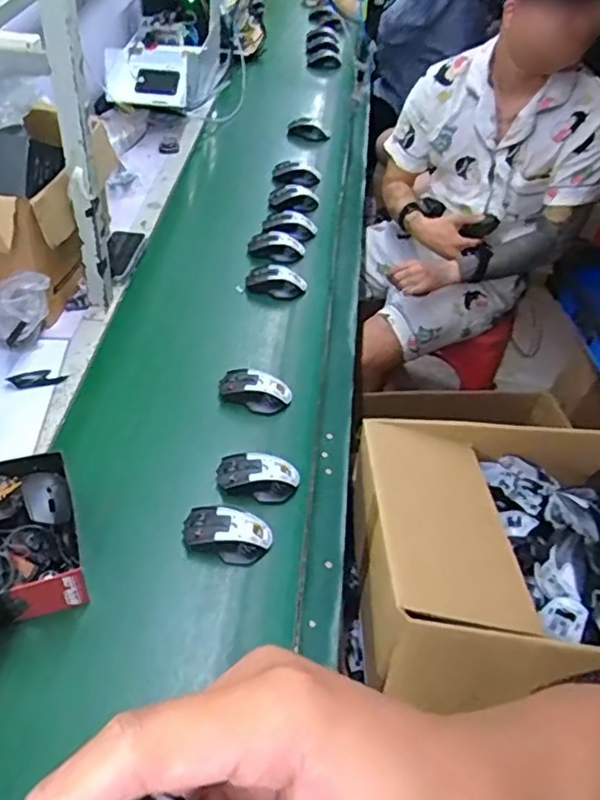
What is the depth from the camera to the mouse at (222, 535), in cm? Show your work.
Edge pixels: (184, 520), (270, 548)
True size across the line of sight ≈ 12.3 cm
Size in pixels = √((270 - 184)² + (548 - 520)²) = 90 px
Focal length ≈ 610 px
Depth = focal length × true size / size in pixels = 610 × 12.3 / 90 = 83.4 cm
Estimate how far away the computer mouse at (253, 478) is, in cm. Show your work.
Edge pixels: (217, 467), (299, 486)
True size across the line of sight ≈ 12.3 cm
Size in pixels = √((299 - 217)² + (486 - 467)²) = 84 px
Depth = focal length × true size / size in pixels = 610 × 12.3 / 84 = 89.3 cm
